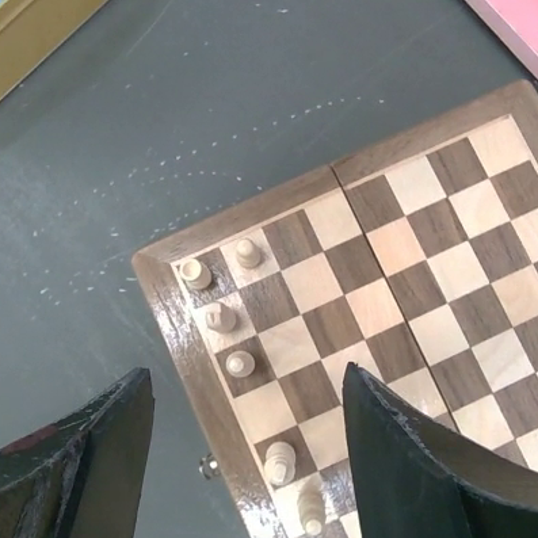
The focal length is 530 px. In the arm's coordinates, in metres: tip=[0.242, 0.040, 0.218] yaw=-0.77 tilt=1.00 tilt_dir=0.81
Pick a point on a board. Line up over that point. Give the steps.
Board: at (446, 259)
Where the gripper would land: (257, 379)
Offset right in the image ~ 0.119 m
Offset up in the image ~ 0.075 m
Image right, in the arm's axes = (cos(yaw), sin(yaw)) = (cos(-0.77), sin(-0.77)) = (0.718, -0.696)
Image up, in the arm's axes = (-sin(yaw), cos(yaw)) = (0.696, 0.718)
Move = offset right * image right + offset up * image up = 0.119 * (0.718, -0.696) + 0.075 * (0.696, 0.718) = (0.138, -0.029) m
New position = tip + move = (0.242, 0.040) + (0.138, -0.029) = (0.380, 0.011) m
Length of the move = sqrt(0.138**2 + (-0.029)**2) = 0.141 m
Lined up to begin with (within 0.02 m)? 0.141 >= 0.02, so no
